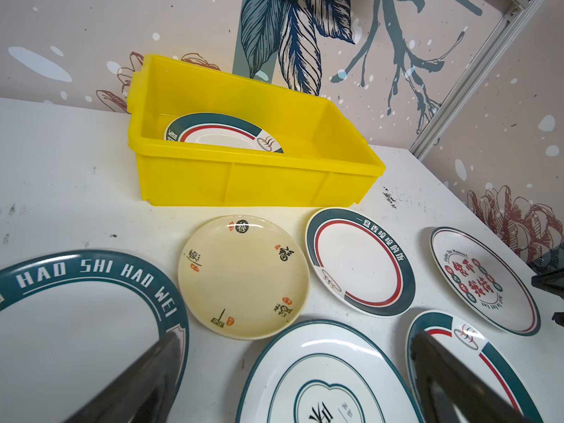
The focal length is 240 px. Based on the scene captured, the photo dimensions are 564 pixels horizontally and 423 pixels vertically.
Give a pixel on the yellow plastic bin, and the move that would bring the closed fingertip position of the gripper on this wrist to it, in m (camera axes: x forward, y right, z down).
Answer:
[250, 179], offset (0.233, -0.046, -0.091)

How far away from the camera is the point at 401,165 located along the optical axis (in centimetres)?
67.3

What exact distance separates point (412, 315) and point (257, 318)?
22.5cm

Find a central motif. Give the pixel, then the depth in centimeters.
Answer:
[326,409], 22.2 centimeters

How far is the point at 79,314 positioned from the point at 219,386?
0.438 feet

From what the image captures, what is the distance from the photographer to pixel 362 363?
9.98 inches

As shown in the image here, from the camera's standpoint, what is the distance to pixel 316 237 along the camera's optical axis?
14.19 inches

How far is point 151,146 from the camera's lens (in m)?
0.25

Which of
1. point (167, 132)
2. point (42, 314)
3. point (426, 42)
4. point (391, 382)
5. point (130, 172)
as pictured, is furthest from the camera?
point (426, 42)

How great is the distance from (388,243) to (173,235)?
1.089 ft

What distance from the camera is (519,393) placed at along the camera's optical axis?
285mm

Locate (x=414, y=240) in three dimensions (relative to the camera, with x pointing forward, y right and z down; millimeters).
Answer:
(450, 259, 52)

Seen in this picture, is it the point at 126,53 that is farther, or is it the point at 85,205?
the point at 126,53

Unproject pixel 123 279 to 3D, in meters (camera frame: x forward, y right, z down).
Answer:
(0.241, -0.153, 0.061)

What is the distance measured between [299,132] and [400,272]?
358 millimetres

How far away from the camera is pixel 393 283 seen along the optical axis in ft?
1.14

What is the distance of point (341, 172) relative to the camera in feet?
1.17

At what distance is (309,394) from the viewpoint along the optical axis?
0.740ft

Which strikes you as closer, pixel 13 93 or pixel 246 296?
pixel 246 296
